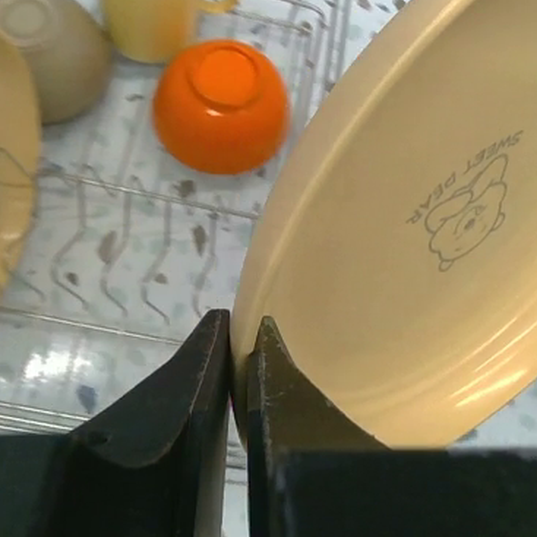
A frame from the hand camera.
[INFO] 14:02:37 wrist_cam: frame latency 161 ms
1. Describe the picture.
A dark gripper holds a pale yellow plate with a bear drawing over a wire dish rack, with an orange bowl and other dishes nearby.
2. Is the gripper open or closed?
Closed on the plate's rim
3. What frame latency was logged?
161 ms
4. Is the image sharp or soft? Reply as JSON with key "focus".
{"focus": "soft"}
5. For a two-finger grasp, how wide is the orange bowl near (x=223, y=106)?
Something like 107 mm.
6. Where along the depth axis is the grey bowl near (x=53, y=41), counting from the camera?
410 mm from the camera.
